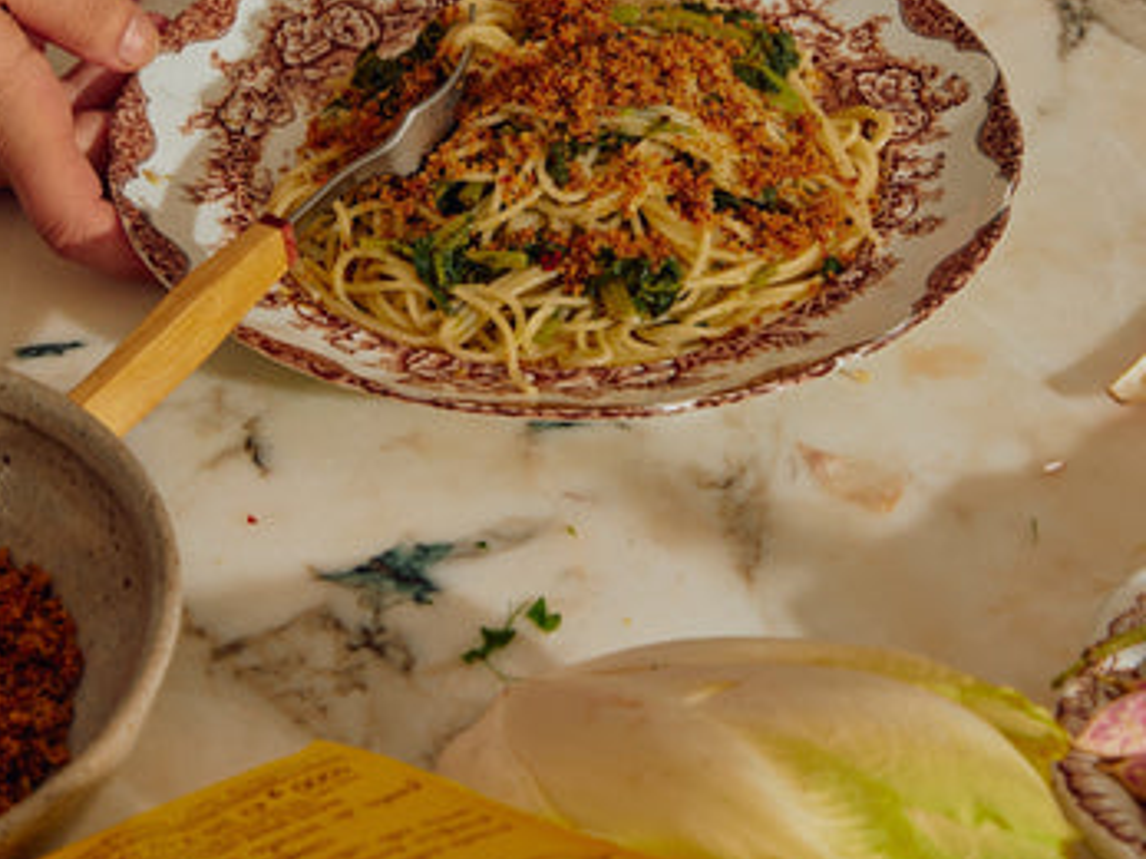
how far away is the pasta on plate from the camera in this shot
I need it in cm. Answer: Around 92.9 cm
